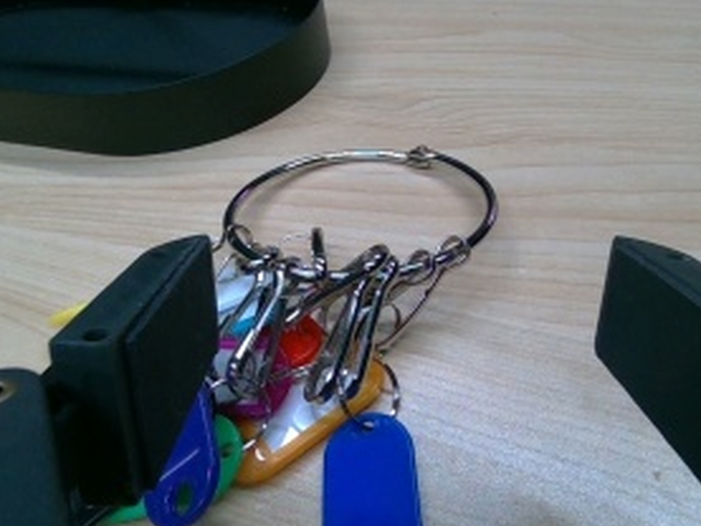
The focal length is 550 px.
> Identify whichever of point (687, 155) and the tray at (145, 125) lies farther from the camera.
The tray at (145, 125)
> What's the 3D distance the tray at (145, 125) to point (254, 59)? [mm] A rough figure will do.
52 mm
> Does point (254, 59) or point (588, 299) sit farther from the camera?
Point (254, 59)
